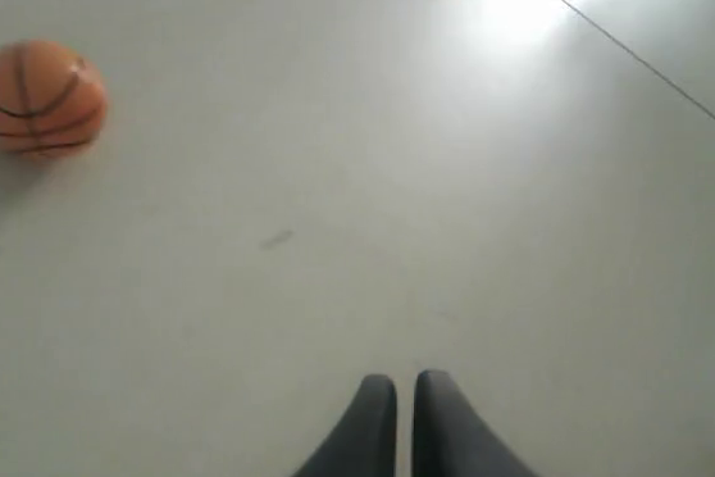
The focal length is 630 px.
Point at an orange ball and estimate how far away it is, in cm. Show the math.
Position in the image: (53, 101)
Edge pixels: (52, 42), (52, 158)
Size in the image = 158 - 42 = 116 px
Physical size ≈ 5.6 cm
Distance from the camera = focal length * physical size / size in the image = 630 * 5.6 / 116 = 30.4 cm
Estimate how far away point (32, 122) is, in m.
0.307
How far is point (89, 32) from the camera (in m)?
0.382
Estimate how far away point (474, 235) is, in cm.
44.6
